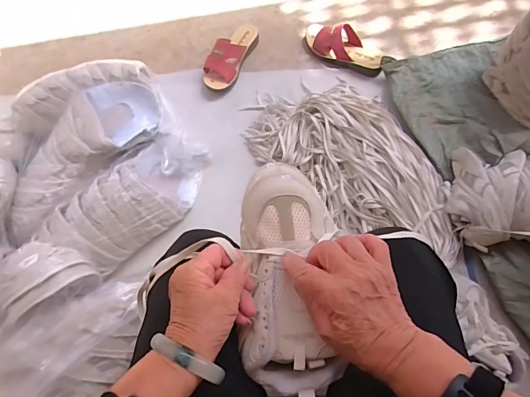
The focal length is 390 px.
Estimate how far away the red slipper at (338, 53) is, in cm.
102.6
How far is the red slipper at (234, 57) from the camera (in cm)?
103.7
